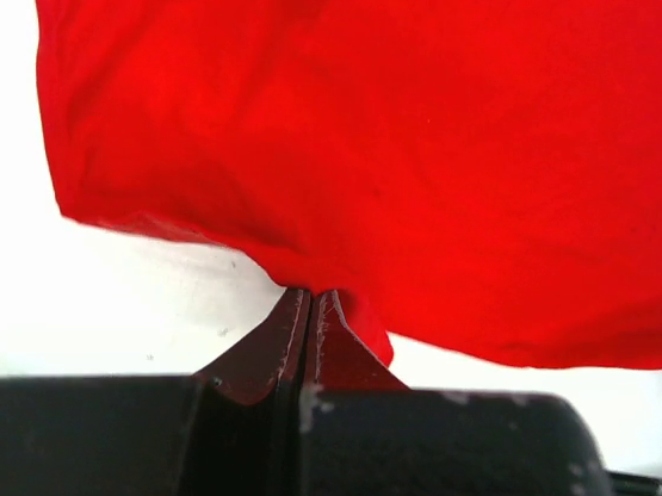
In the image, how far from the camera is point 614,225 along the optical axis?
0.39 meters

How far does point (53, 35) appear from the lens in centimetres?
23.9

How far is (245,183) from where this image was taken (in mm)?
288

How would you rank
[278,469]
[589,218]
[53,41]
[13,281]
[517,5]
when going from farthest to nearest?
[589,218] → [517,5] → [13,281] → [53,41] → [278,469]

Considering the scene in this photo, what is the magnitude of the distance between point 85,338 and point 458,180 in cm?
27.0

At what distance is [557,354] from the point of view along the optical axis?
401 mm

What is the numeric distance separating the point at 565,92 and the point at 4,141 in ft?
1.18

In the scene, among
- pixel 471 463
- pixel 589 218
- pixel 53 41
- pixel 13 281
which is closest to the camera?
pixel 471 463

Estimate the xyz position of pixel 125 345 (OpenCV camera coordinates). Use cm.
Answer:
(-13.3, 6.3, 30.3)

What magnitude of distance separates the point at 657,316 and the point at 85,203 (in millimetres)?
470

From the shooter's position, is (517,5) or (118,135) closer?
(118,135)

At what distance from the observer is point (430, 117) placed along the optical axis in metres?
0.31

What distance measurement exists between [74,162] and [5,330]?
0.11 meters

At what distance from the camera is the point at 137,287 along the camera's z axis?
0.29 metres

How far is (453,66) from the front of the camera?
30.2 centimetres

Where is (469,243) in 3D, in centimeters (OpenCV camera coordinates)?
(10.4, -0.3, 35.2)

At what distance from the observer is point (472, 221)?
1.136 ft

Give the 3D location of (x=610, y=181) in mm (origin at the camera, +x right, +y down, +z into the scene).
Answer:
(221, -52, 369)

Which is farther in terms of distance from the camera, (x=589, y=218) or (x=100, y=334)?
(x=589, y=218)

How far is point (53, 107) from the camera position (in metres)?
0.25

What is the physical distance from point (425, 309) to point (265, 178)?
158 millimetres

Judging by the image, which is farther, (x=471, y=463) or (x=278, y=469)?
(x=278, y=469)

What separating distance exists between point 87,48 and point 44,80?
28mm
